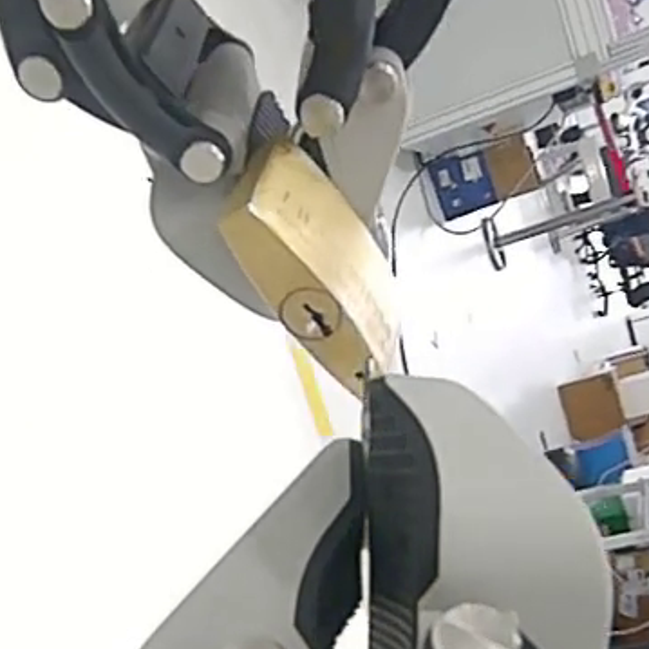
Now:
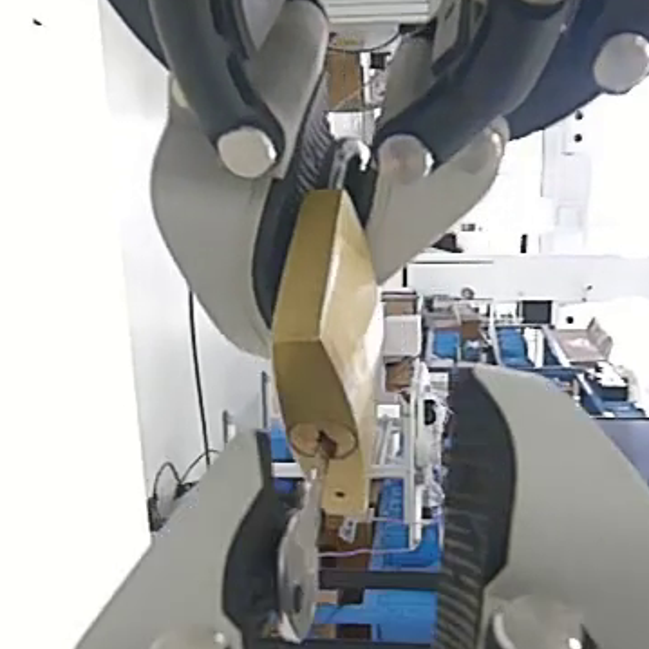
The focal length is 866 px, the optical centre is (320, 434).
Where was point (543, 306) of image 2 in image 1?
out of view
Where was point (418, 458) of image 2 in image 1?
out of view
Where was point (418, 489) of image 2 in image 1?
out of view
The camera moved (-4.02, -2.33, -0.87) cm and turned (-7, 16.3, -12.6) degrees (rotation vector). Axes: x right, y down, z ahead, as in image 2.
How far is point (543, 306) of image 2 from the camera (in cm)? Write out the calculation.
Match in image 1: out of view, so can't triangulate
Depth by eye: about 652.2 cm
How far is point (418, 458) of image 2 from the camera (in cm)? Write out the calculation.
Match in image 1: out of view, so can't triangulate
Depth by eye: about 305.9 cm
